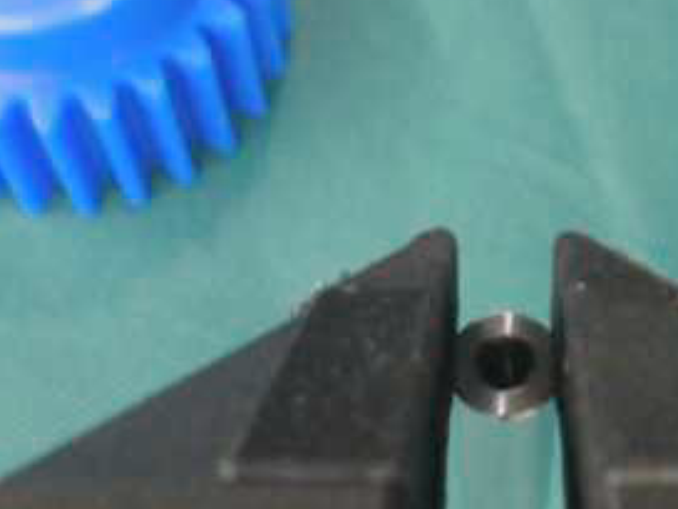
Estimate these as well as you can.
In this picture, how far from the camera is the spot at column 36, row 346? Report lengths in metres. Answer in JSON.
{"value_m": 0.289}
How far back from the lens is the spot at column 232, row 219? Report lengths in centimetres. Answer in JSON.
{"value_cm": 29.7}
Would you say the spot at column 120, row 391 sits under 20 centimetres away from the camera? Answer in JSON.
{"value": false}
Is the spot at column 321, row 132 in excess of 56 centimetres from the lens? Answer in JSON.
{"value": false}
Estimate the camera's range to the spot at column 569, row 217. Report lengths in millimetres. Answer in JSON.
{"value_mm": 291}
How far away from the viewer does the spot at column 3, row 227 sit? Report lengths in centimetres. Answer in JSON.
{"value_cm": 30.1}
